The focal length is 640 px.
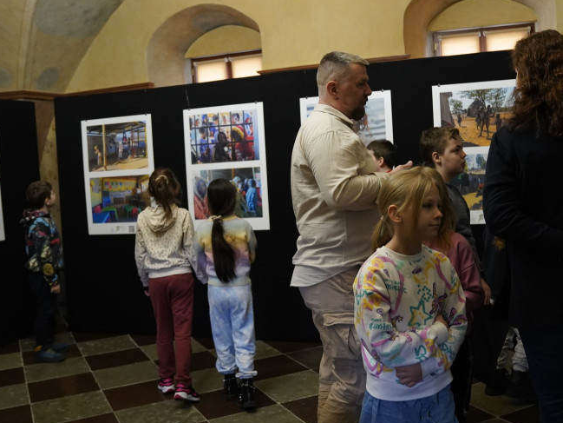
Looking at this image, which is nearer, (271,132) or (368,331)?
(368,331)

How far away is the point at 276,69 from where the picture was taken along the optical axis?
7798 mm

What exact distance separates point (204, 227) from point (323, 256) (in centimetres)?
186

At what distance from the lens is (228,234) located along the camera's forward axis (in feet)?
15.1

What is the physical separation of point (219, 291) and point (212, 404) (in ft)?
2.80

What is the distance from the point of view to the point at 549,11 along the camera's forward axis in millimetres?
7037

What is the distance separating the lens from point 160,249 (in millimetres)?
4874

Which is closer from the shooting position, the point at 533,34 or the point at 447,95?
the point at 533,34

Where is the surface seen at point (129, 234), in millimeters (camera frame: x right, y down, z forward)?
(-1686, 252, 7250)

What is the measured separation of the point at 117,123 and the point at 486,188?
554cm

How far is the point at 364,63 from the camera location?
10.2ft

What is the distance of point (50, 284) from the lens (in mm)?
6343

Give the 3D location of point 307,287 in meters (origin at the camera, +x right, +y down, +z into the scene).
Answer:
(0.13, 0.37, 3.09)

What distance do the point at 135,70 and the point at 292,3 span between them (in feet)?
7.83

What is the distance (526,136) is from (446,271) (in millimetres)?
574

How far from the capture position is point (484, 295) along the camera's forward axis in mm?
2848

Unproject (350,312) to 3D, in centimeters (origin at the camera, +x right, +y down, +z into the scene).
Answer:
(32, 47, 299)

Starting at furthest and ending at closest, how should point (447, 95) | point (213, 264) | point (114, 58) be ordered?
point (114, 58), point (447, 95), point (213, 264)

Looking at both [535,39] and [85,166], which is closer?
[535,39]

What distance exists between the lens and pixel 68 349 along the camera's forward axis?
6710 mm

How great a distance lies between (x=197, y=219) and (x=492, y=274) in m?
4.38

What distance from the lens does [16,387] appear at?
555cm

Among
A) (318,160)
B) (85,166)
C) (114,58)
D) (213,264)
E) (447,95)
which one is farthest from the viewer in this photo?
(114,58)
